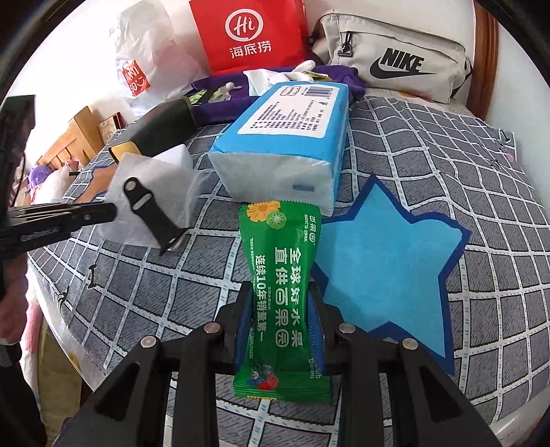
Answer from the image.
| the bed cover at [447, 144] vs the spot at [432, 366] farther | the bed cover at [447, 144] |
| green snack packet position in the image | [282, 285] |
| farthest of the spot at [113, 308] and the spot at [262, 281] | the spot at [113, 308] |
